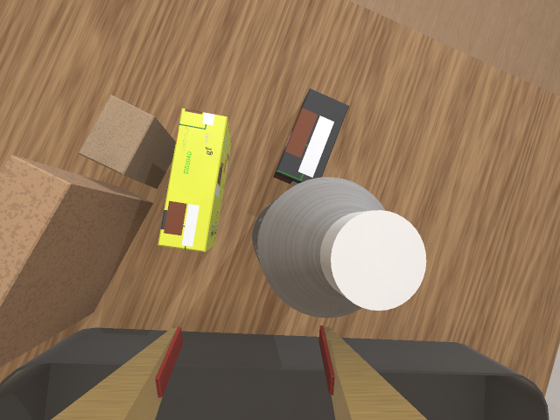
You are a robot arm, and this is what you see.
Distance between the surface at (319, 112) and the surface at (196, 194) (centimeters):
12.3 cm
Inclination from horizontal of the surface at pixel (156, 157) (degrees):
90 degrees
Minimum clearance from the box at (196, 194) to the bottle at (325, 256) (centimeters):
3.0 cm
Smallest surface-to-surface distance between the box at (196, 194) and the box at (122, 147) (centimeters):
1.3 cm
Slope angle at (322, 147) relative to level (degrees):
0 degrees
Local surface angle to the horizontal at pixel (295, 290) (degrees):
61 degrees
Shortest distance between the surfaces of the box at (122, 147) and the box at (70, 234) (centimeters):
1.1 cm
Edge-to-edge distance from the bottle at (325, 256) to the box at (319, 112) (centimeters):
0.9 cm
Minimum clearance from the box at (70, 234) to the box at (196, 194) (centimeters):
2.6 cm
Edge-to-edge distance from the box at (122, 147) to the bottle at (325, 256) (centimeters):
8.6 cm
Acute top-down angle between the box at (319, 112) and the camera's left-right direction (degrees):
68 degrees
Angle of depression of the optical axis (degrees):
83 degrees
